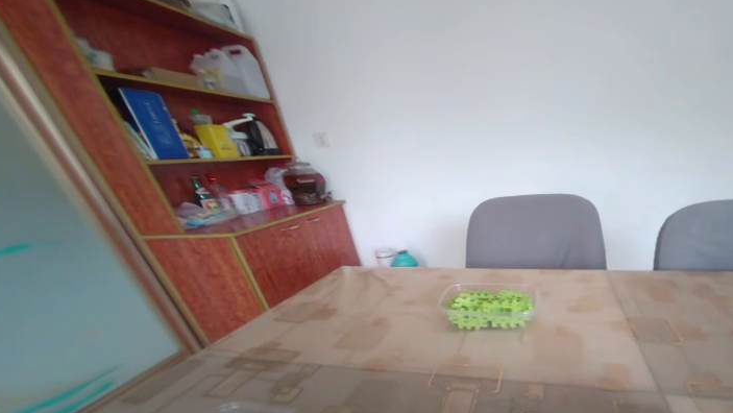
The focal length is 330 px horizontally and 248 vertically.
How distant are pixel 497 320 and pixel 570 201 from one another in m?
0.650

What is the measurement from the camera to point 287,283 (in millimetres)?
1660

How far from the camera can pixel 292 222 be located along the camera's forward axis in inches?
68.25

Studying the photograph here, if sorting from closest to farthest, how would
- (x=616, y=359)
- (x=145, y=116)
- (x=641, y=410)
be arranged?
(x=641, y=410) → (x=616, y=359) → (x=145, y=116)

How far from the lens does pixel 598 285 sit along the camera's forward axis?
0.510 m

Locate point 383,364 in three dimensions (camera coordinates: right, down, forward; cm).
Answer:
(1.6, 28.5, 42.8)

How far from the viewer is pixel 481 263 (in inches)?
36.62

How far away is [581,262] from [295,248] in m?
1.309

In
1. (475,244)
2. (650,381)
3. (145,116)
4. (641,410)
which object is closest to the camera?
(641,410)

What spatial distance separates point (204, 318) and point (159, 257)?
15.28 inches

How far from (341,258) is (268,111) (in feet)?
3.393

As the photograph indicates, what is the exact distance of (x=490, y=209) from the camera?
3.073 ft

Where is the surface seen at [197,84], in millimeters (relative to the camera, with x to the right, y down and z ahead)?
(-632, -635, 1791)

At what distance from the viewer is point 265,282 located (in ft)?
5.068

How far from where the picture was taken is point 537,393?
0.969 ft

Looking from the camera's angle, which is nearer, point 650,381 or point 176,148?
point 650,381

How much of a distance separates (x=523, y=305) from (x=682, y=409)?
0.257m

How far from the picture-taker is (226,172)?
6.574 ft

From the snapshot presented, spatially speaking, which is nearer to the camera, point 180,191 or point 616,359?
point 616,359

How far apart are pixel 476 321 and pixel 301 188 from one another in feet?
5.488

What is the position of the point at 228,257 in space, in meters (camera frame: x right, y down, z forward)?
(-0.500, 0.273, 1.475)

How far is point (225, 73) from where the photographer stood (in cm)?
189.2
